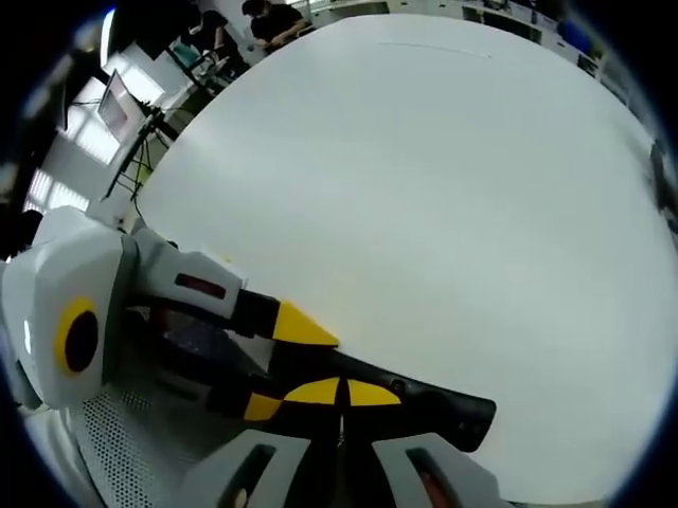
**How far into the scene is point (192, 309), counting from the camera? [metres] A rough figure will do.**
0.09 metres.

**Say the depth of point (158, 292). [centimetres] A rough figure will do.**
8 centimetres.

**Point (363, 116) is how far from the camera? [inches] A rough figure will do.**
8 inches.

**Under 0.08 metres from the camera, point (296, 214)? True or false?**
False.

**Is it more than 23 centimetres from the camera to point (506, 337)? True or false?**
False.

